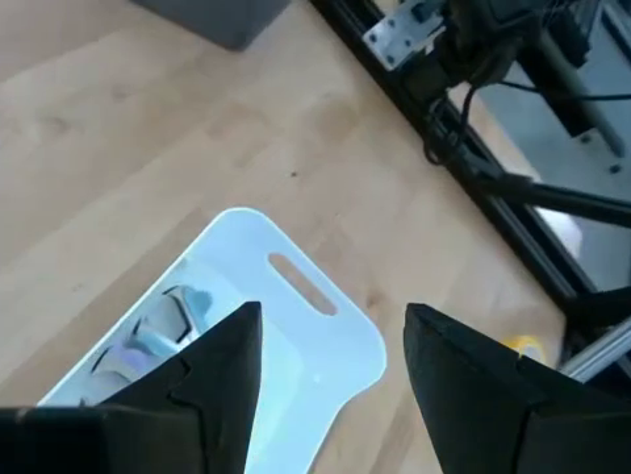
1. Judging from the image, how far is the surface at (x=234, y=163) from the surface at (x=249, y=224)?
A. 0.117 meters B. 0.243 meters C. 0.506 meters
A.
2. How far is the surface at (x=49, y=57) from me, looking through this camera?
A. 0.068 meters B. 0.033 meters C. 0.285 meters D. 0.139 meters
C.
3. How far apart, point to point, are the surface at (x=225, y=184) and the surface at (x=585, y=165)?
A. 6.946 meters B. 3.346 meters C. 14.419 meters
B.
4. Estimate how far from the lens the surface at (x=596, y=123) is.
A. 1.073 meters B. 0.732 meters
B.
